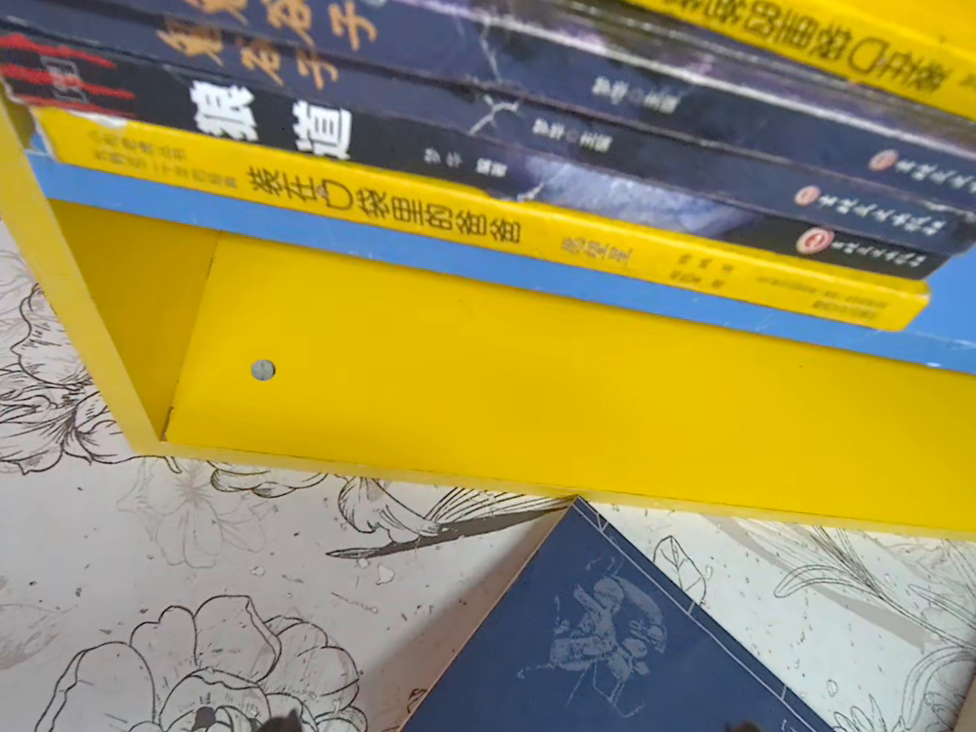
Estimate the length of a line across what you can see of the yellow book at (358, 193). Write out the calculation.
Physical size: about 20.5 cm
Endpoints: (41, 129), (921, 308)
Apparent size = sqrt((921 - 41)^2 + (308 - 129)^2) = 898 px
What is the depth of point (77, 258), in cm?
15.6
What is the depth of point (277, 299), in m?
0.279
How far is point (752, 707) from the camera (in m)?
0.244
